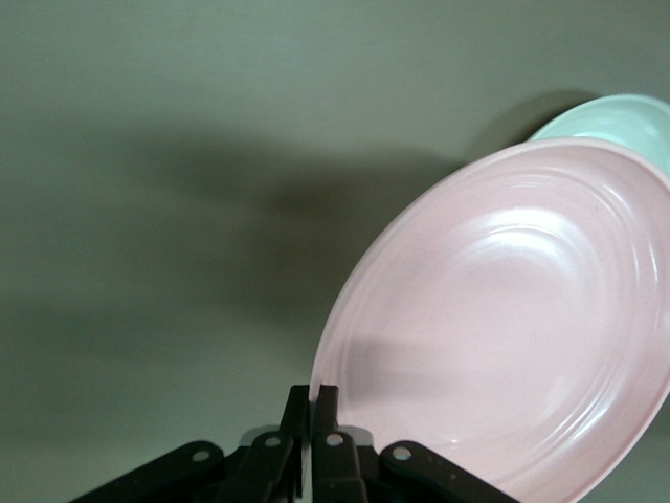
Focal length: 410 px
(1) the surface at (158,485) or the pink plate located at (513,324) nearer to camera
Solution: surface at (158,485)
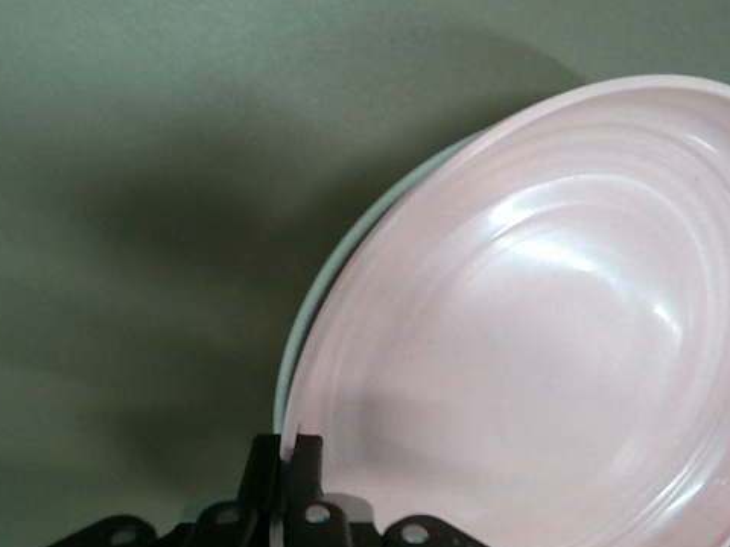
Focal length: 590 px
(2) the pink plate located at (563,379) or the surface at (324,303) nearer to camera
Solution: surface at (324,303)
